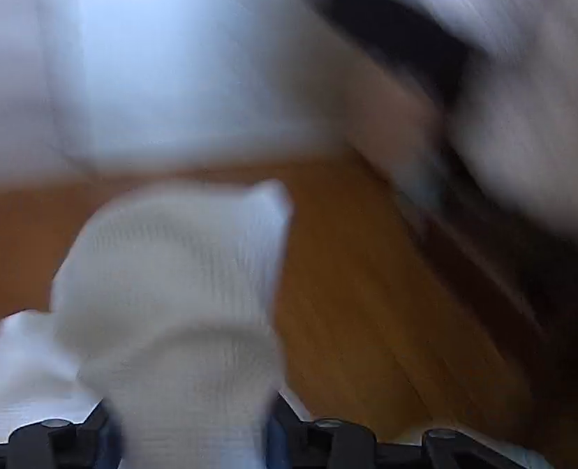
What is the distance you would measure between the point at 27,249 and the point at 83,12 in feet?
1.76

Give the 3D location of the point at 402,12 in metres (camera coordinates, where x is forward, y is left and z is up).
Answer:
(0.374, -0.093, 0.171)

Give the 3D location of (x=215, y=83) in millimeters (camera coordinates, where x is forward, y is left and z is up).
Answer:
(1187, 164, 357)

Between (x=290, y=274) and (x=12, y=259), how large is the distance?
0.49 m

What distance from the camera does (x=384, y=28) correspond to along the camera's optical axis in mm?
389

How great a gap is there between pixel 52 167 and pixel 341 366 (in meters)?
0.85

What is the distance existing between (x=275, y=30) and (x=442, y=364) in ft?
2.79

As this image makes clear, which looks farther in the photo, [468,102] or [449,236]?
[449,236]

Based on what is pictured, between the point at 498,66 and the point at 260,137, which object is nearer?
the point at 498,66

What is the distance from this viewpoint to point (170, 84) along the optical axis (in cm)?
115.1

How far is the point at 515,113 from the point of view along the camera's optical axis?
0.36m

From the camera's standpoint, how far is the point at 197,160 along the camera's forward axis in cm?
126.2

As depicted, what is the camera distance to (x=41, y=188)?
1.10 m

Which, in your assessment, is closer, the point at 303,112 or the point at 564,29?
the point at 564,29

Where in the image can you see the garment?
[184,303]

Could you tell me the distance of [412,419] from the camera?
601 mm

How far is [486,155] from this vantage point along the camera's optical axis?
15.51 inches

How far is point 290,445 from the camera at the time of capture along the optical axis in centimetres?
9.2
